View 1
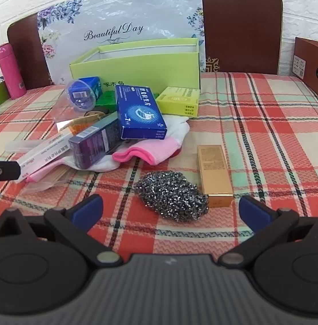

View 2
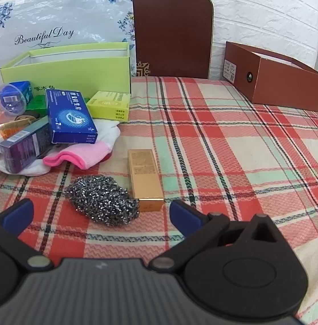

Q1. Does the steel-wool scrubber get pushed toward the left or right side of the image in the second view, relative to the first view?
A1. Left.

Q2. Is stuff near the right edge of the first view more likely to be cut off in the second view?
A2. No.

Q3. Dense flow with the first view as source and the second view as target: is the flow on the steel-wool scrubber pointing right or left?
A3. Left.

